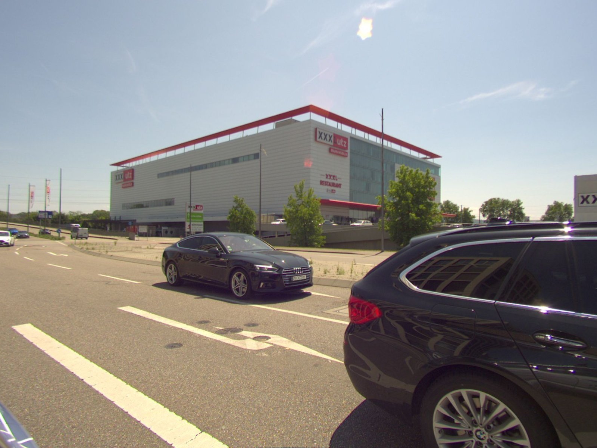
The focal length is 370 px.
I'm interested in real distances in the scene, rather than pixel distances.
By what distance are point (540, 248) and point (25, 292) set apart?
10288 millimetres

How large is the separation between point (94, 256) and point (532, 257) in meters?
24.0

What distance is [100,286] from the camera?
9.68 m

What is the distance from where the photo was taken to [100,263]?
55.8 ft

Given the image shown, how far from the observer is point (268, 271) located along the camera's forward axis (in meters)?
7.54

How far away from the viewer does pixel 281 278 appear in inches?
298

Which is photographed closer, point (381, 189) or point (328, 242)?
point (381, 189)

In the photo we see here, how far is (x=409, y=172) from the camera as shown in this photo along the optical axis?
1351 inches

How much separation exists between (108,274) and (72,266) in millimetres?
4889

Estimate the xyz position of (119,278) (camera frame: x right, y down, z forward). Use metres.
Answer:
(-5.54, 1.64, 11.44)

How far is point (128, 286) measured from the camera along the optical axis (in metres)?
9.69

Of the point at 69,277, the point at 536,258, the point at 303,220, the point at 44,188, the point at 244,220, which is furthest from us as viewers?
the point at 44,188

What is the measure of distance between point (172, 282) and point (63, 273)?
601 centimetres

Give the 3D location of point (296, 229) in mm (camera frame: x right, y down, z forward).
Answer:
(-235, 582, 43740)

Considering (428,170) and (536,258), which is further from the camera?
(428,170)

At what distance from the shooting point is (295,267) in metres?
7.71

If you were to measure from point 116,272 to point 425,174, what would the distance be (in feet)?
91.7

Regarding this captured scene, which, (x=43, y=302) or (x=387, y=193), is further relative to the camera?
(x=387, y=193)

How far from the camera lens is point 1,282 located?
10574mm

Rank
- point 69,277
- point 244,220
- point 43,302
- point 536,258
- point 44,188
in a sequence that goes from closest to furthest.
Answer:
1. point 536,258
2. point 43,302
3. point 69,277
4. point 244,220
5. point 44,188

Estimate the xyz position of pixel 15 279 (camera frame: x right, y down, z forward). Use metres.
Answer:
(-8.48, 1.63, 11.00)

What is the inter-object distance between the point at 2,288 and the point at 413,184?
32.3 meters

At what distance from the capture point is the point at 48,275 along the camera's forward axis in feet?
39.7
